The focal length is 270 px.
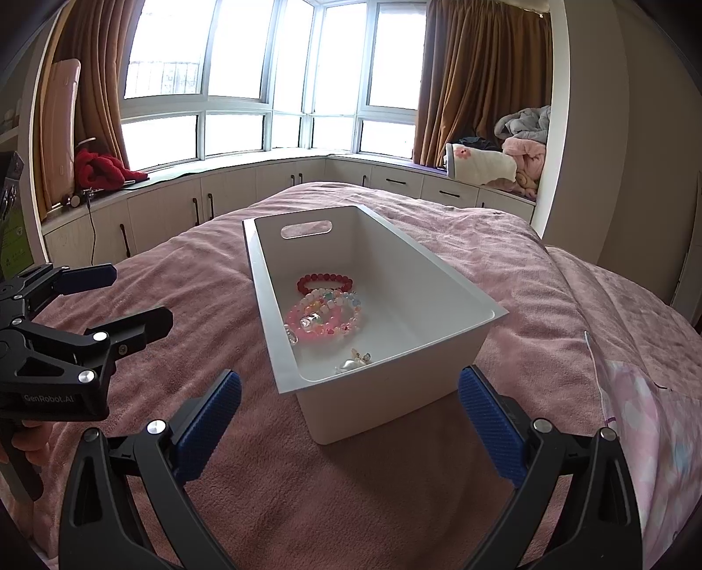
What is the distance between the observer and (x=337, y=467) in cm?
17.9

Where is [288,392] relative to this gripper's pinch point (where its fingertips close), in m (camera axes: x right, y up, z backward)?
(-0.034, -0.018, -0.006)

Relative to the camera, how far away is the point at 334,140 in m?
2.306

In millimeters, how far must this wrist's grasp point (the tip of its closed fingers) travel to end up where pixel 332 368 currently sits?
147

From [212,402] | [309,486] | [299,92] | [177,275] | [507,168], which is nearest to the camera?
[212,402]

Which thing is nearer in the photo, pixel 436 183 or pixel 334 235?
pixel 334 235

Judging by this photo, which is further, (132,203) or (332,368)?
(132,203)

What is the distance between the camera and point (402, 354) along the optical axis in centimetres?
16.0

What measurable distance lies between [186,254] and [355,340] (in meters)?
0.350

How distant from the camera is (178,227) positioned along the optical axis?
91.9cm

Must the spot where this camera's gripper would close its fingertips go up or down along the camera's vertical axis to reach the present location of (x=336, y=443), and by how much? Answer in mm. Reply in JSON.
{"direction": "down", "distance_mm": 89}

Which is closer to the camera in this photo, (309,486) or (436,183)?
(309,486)

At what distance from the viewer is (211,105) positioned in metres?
1.294

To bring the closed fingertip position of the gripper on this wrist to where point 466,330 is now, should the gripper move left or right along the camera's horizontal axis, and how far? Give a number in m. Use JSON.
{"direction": "right", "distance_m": 0.081}

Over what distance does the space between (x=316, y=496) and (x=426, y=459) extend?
9.1 centimetres

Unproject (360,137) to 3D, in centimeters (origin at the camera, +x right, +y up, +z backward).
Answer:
(8.6, 139.4, -216.4)

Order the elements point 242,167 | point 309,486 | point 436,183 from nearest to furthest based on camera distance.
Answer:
1. point 309,486
2. point 242,167
3. point 436,183

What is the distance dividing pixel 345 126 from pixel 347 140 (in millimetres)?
149

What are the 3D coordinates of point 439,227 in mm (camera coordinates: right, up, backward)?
(211, 151, -604)

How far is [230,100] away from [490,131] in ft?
6.257

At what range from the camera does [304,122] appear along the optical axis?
224.8 cm

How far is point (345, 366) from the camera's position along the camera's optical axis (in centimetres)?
26.1

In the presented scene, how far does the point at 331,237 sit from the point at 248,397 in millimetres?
270

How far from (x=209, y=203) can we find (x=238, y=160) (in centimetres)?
40.5

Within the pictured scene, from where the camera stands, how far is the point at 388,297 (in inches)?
13.95

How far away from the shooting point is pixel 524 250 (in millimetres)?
438

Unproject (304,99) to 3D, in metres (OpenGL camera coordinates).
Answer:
(-0.455, 1.869, -2.113)
